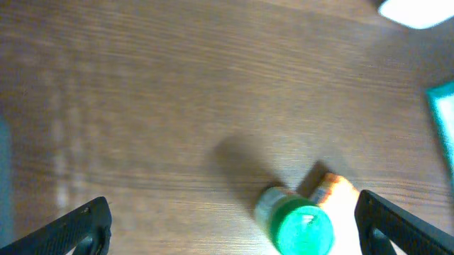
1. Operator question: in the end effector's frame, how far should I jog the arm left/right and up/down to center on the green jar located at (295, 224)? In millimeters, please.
In the gripper frame, pointing the fingers straight at the green jar located at (295, 224) calls for a shift of 70 millimeters to the right and 120 millimeters down.
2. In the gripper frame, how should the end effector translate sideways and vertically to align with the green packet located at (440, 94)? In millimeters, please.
It's 341 millimeters to the right and 40 millimeters down in the gripper's frame.
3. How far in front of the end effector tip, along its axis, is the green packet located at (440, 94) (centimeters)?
28.1 centimeters forward.
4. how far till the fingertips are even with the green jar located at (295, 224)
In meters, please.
Around 0.097 meters forward.
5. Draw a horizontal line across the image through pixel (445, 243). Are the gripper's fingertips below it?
No.
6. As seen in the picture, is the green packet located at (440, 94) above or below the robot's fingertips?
In the picture, the green packet located at (440, 94) is above the robot's fingertips.
